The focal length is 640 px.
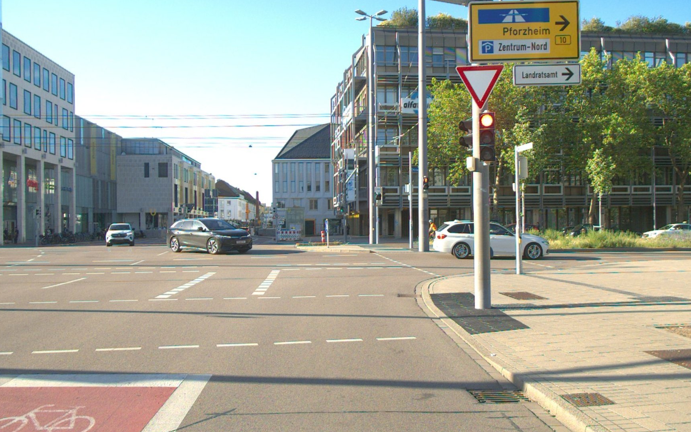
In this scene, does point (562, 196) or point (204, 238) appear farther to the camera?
point (562, 196)

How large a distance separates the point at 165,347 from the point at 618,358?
17.0ft

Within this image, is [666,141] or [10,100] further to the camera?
[10,100]

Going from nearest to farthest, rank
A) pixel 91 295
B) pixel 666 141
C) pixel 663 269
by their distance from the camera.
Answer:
pixel 91 295, pixel 663 269, pixel 666 141

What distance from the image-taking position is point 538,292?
13.5m

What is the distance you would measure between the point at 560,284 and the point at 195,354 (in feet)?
32.5

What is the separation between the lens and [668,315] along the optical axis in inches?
378

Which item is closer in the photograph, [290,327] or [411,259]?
[290,327]

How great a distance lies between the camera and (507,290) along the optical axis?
13.9m

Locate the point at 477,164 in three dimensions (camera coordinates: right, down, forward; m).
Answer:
(13.01, -4.83, 63.58)

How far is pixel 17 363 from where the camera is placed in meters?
6.80

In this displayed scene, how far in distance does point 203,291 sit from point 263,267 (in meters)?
7.25

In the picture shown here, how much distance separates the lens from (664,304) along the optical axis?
35.7 ft

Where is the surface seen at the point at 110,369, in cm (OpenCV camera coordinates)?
(-244, 151, 669)

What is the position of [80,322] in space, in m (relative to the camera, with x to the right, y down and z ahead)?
(-3.91, 1.50, 9.54)

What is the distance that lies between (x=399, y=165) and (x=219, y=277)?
49.5m

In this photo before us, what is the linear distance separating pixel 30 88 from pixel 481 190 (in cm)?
5116

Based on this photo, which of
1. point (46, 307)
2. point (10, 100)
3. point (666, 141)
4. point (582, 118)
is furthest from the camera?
point (10, 100)

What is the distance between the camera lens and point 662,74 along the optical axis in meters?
57.8

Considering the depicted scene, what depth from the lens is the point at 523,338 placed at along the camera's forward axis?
27.3 feet

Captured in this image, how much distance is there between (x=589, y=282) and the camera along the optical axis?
49.5 feet

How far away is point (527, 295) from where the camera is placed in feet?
43.1

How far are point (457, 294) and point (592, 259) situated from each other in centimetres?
1320
